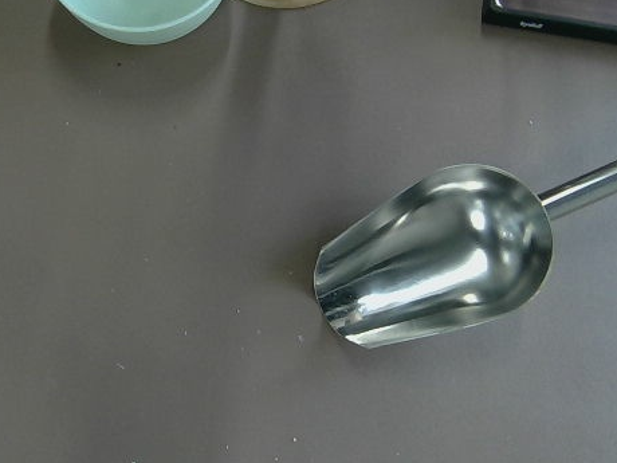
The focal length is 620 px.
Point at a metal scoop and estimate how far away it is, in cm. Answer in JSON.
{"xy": [452, 254], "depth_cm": 39.4}
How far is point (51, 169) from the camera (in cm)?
44.0
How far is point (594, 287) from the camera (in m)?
0.417
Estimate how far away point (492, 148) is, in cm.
44.1
